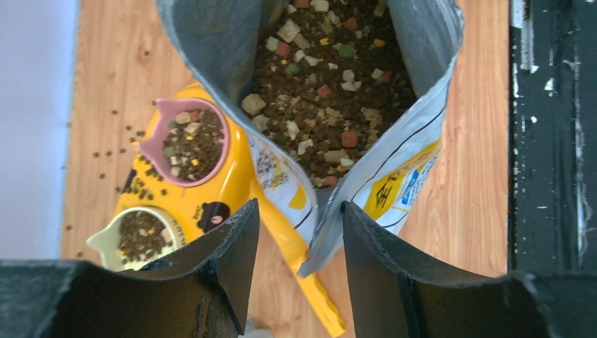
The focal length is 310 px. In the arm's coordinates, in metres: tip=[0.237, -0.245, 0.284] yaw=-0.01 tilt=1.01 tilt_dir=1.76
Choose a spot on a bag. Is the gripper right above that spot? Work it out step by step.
Bag: at (411, 144)
Spot straight below the gripper: (362, 202)
Gap right in the image ≈ 0.053 m
Gap up in the image ≈ 0.033 m
Image right, in the arm's axes = (cos(yaw), sin(yaw)) = (cos(-0.01), sin(-0.01)) = (1.000, -0.010)
Image up, in the arm's axes = (-sin(yaw), cos(yaw)) = (0.010, 1.000)
Move = gap right * image right + gap up * image up = 0.053 * (1.000, -0.010) + 0.033 * (0.010, 1.000) = (0.053, 0.032) m
Target = tip + move = (0.237, -0.245) + (0.053, 0.032) = (0.290, -0.213) m
Distance to move = sqrt(0.053^2 + 0.032^2) = 0.062 m
Lined up (within 0.02 m)? 0.062 >= 0.02, so no
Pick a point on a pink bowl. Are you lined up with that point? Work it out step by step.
Pink bowl: at (170, 105)
Spot straight below the gripper: (362, 202)
Gap right in the image ≈ -0.266 m
Gap up in the image ≈ 0.136 m
Image right, in the arm's axes = (cos(yaw), sin(yaw)) = (cos(-0.01), sin(-0.01)) = (1.000, -0.010)
Image up, in the arm's axes = (-sin(yaw), cos(yaw)) = (0.010, 1.000)
Move = gap right * image right + gap up * image up = -0.266 * (1.000, -0.010) + 0.136 * (0.010, 1.000) = (-0.265, 0.139) m
Target = tip + move = (0.237, -0.245) + (-0.265, 0.139) = (-0.028, -0.106) m
Distance to move = sqrt((-0.265)^2 + 0.139^2) = 0.299 m
Lined up (within 0.02 m)? 0.299 >= 0.02, so no
